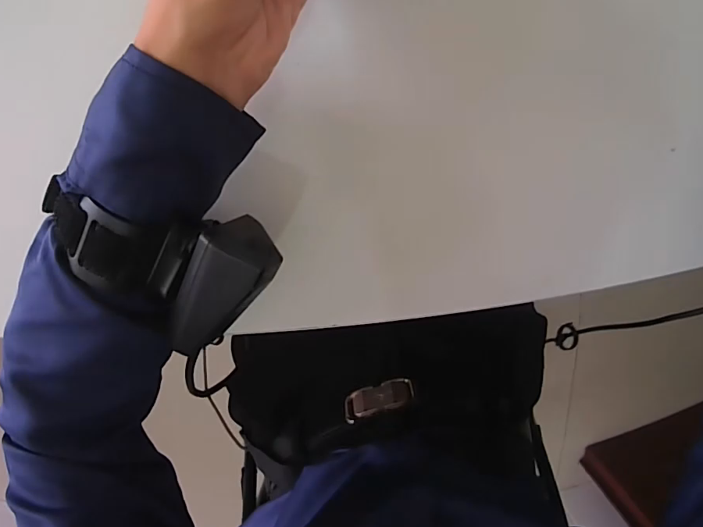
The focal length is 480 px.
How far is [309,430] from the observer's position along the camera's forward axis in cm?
42.3

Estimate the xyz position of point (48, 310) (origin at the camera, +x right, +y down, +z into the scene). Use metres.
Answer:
(-0.136, 0.024, 0.185)

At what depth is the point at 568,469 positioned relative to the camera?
1.240 m

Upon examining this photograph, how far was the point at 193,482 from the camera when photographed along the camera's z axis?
4.995 ft

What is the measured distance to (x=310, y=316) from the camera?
10.49 inches

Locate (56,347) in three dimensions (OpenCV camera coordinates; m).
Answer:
(-0.133, 0.042, 0.188)

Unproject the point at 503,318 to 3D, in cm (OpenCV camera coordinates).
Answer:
(15.6, 5.7, 47.0)

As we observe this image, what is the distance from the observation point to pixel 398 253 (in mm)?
257

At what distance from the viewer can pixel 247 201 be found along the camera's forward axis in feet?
0.815

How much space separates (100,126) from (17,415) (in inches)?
5.96

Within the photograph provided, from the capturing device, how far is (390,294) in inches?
10.37

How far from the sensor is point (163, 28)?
0.147 meters

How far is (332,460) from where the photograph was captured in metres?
0.375

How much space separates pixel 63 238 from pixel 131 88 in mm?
72

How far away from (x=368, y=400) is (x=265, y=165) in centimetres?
25.0
